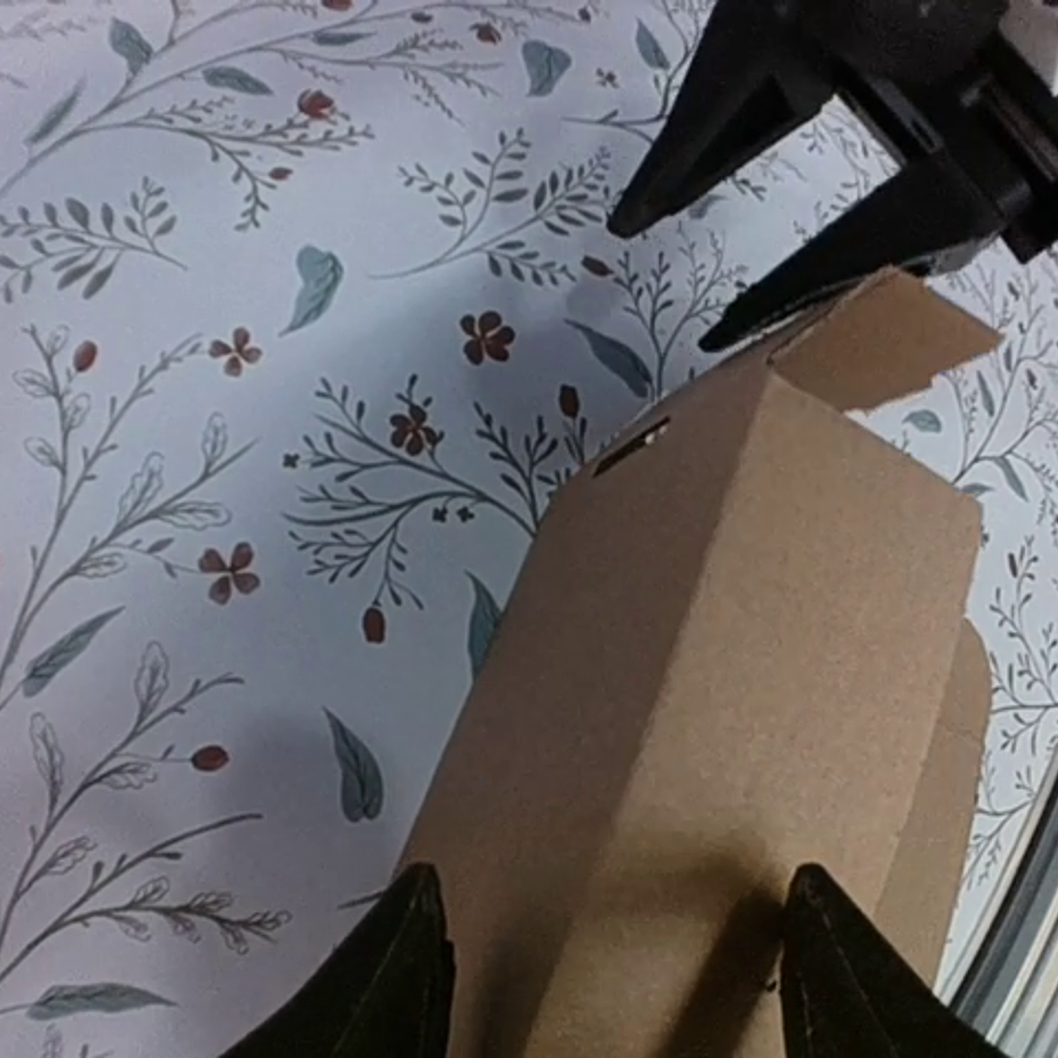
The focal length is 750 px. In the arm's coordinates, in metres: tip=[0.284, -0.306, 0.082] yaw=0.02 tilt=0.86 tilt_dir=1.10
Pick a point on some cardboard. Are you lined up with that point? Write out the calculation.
Cardboard: at (735, 684)
Where the gripper would land, going straight down: (615, 905)
Error right in the picture ≈ 0.012 m
Error up in the picture ≈ 0.030 m
Picture right, in the arm's axes = (cos(yaw), sin(yaw)) = (cos(0.02), sin(0.02)) = (1.000, 0.020)
Picture up, in the arm's axes = (-sin(yaw), cos(yaw)) = (-0.020, 1.000)
Move = error right × picture right + error up × picture up = 0.012 × (1.000, 0.020) + 0.030 × (-0.020, 1.000) = (0.011, 0.030) m
Goal = tip + move = (0.284, -0.306) + (0.011, 0.030) = (0.295, -0.276) m
Distance to move = √(0.011² + 0.030²) = 0.032 m
Lined up (within 0.02 m)? 0.032 ≥ 0.02, so no
